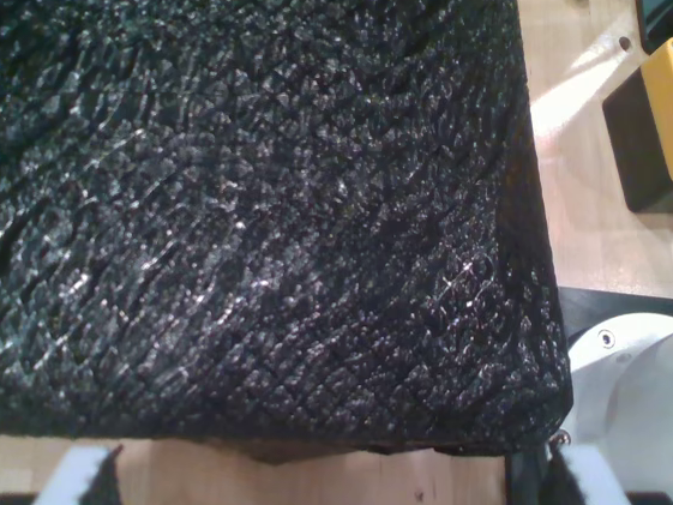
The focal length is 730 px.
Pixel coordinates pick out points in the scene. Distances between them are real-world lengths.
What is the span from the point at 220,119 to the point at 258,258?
0.161 feet

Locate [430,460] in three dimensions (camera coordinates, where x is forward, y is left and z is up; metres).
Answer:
(0.316, -0.041, -0.090)

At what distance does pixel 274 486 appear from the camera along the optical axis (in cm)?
29.7

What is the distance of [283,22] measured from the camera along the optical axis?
26.0 cm

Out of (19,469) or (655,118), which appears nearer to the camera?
(19,469)

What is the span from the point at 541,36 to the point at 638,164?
9.0cm

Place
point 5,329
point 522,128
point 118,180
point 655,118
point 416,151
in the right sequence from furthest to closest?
point 655,118 > point 522,128 > point 416,151 > point 118,180 > point 5,329

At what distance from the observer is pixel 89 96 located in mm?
230

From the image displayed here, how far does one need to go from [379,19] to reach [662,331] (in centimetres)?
19.7

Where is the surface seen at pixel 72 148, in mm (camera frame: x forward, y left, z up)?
(222, 79, 31)

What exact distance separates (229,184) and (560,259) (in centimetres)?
19.6

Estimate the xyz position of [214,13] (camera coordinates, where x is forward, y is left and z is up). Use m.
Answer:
(0.253, 0.042, 0.081)

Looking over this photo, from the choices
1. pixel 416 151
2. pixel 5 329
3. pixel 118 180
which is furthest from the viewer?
pixel 416 151

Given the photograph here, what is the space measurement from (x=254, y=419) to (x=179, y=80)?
111 mm

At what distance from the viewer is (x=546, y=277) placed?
253 millimetres

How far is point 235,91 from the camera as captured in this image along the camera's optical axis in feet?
0.798

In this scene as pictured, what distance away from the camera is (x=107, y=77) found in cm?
23.4

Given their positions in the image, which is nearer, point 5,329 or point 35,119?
point 5,329

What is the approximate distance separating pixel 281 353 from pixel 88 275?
0.059 meters

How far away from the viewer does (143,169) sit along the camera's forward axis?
0.225 meters

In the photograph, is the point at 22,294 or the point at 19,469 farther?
the point at 19,469

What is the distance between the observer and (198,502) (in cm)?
28.9

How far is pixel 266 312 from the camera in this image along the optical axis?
0.712 ft
